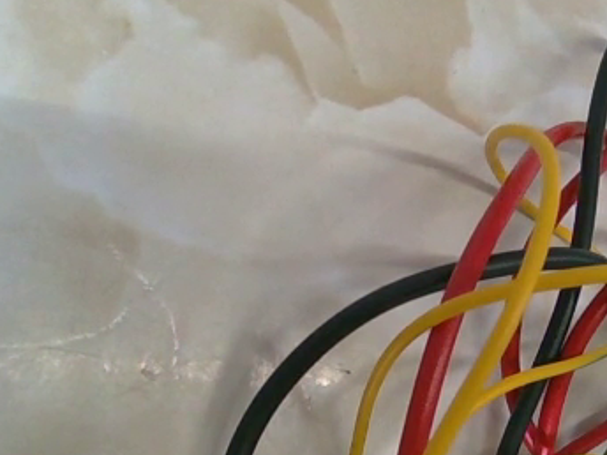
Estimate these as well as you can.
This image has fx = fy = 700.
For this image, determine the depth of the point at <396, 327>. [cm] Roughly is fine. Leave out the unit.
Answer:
11
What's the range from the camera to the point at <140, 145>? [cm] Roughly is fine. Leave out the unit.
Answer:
9
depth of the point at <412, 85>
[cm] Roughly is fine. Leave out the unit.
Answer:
11
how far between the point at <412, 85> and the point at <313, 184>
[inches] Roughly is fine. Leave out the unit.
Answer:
1
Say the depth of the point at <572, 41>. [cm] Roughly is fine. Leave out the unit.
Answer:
14
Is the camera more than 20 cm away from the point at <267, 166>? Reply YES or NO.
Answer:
NO.
